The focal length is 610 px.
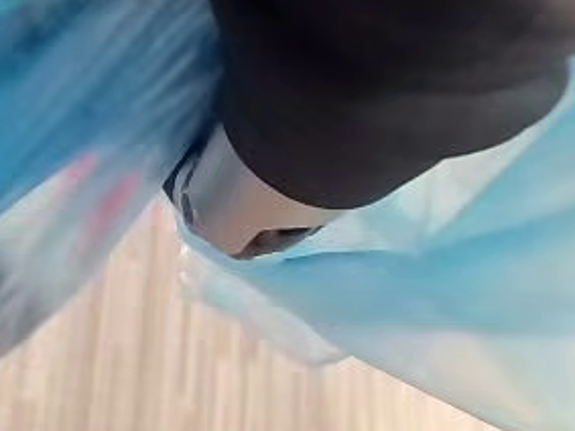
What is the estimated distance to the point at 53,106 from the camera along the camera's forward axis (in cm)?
9.0

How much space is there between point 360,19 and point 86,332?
92.4cm

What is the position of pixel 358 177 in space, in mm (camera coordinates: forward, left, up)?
(85, -9, 5)

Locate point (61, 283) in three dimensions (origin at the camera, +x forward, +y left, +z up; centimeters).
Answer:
(11.7, 4.4, -1.3)

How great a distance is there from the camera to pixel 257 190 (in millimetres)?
98

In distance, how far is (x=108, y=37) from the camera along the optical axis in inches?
3.49

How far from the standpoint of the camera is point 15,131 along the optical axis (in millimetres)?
90

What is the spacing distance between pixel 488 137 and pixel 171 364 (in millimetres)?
1045

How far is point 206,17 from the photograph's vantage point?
0.301 feet

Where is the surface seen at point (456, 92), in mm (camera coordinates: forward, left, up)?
(67, -18, 13)

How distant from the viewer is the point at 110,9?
3.41 inches

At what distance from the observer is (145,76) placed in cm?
9.5

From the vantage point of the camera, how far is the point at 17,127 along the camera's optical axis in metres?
0.090

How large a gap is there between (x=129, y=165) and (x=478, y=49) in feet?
0.219

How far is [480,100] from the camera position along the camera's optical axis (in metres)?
0.069
